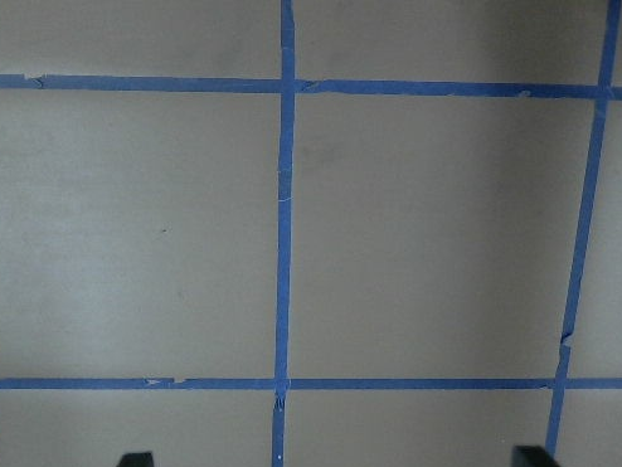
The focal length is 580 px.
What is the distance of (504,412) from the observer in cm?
50.0

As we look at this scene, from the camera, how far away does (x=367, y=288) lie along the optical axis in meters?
0.466

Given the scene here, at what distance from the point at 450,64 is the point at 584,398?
11.98 inches

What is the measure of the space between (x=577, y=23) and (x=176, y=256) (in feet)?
1.126

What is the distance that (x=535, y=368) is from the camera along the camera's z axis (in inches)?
19.39

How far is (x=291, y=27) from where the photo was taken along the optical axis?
1.374ft

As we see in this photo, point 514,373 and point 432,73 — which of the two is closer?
point 432,73

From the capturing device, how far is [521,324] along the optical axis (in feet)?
1.583

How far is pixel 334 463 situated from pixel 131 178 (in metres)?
0.294

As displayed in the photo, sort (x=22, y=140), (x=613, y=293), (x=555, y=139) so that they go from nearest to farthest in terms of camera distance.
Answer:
(x=22, y=140) < (x=555, y=139) < (x=613, y=293)

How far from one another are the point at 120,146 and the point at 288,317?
185 mm

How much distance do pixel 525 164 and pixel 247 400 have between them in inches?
11.49

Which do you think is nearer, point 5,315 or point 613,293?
point 5,315

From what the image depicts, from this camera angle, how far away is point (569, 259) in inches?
18.63

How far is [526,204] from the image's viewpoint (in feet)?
1.510

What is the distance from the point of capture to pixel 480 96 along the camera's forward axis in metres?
0.439

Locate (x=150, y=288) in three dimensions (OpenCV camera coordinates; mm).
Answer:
(-127, 44, 454)

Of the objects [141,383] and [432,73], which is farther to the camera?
[141,383]

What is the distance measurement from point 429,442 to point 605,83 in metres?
0.320

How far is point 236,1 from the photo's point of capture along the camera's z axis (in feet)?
1.353

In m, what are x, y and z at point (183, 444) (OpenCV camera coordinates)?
(-0.108, 0.180, 0.486)

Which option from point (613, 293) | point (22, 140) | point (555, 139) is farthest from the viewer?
point (613, 293)

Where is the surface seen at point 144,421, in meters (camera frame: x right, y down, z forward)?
(-0.140, 0.157, 0.479)
